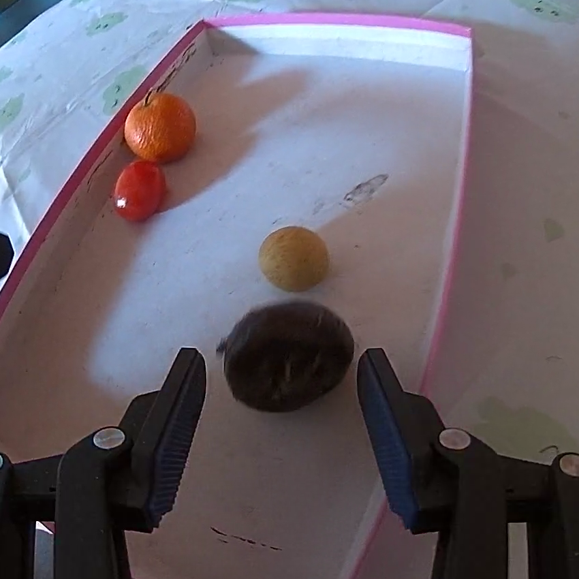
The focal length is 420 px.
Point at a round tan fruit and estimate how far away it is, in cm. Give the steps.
Pixel: (295, 261)
Opposite edges: (259, 259), (328, 259)
Apparent size = 328 − 259 = 69 px
Physical size ≈ 2.7 cm
Distance = focal length × physical size / apparent size = 420 × 2.7 / 69 = 16.4 cm
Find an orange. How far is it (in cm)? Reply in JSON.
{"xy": [159, 129], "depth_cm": 20.7}
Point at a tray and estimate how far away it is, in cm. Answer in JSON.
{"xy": [332, 122], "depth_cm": 22.1}
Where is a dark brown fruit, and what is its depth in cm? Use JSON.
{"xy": [287, 353], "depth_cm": 12.0}
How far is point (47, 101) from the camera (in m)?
0.329
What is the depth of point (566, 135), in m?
0.192
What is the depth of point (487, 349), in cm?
14.9
